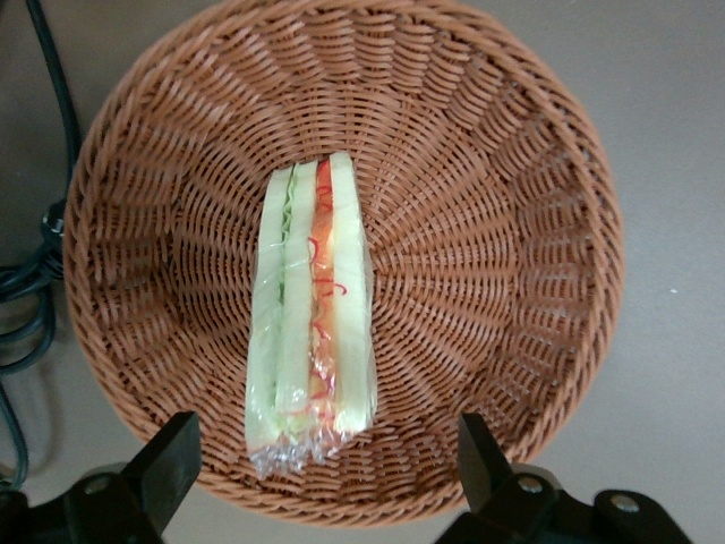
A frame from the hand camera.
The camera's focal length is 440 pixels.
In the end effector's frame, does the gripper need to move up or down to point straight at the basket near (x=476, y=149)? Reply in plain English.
In the gripper frame, the vertical direction toward the basket near (x=476, y=149) is up.
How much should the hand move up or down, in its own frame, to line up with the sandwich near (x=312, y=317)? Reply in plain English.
The up/down offset of the sandwich near (x=312, y=317) from the tool axis, in the end effector's frame, is 3.3 centimeters up.
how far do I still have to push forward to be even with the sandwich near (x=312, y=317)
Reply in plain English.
The forward distance from the fingertips along the gripper's axis to the sandwich near (x=312, y=317) is 2.1 centimeters.
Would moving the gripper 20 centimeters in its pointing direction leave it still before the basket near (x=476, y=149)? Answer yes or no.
no
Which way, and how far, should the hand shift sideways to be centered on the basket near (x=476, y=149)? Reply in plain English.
Taken left-right from the claw, the basket near (x=476, y=149) is located 7.8 centimeters right.
